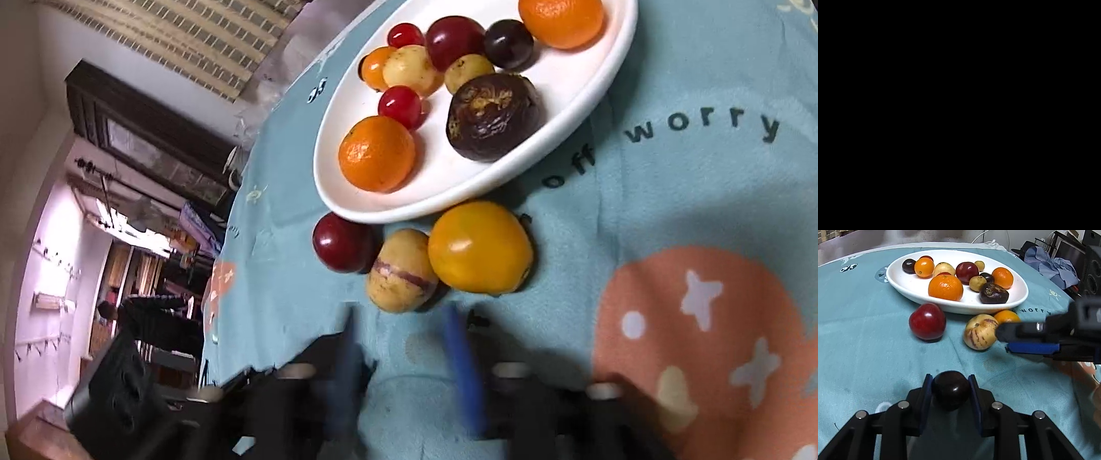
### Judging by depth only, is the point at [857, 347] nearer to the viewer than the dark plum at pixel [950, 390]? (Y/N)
N

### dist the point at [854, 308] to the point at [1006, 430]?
Around 0.236 metres, point to point.

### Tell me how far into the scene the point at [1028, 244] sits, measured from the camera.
It's about 0.852 metres away.

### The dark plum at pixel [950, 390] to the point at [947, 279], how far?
I get 0.133 metres.

